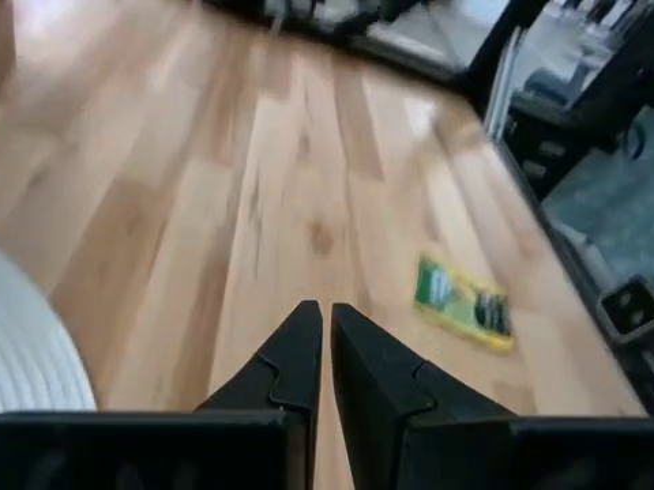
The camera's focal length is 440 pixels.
**Question:** Give me the depth of the spot at 104,253.
Options: 131 mm | 459 mm | 245 mm
**Answer:** 245 mm

**Question:** Give the range difference of the spot at 462,91 relative to the spot at 386,267.
Options: 845 mm | 346 mm | 540 mm | 1321 mm
**Answer:** 346 mm

**Question:** Say which is more distant from the camera: the spot at 469,61 or the spot at 6,259.
Options: the spot at 6,259 | the spot at 469,61
**Answer:** the spot at 469,61

**Question:** i need the depth for the spot at 104,422
Options: 47 mm | 33 mm
**Answer:** 33 mm

**Question:** For this image, determine the depth of the spot at 530,297.
Options: 383 mm | 188 mm
**Answer:** 383 mm

**Question:** How far is the spot at 469,61 located from the spot at 104,422?
Options: 769 mm | 531 mm | 367 mm
**Answer:** 769 mm

**Question:** What's the distance between the spot at 462,91 and the spot at 6,259?
Options: 150 mm | 640 mm | 1322 mm | 310 mm
**Answer:** 640 mm

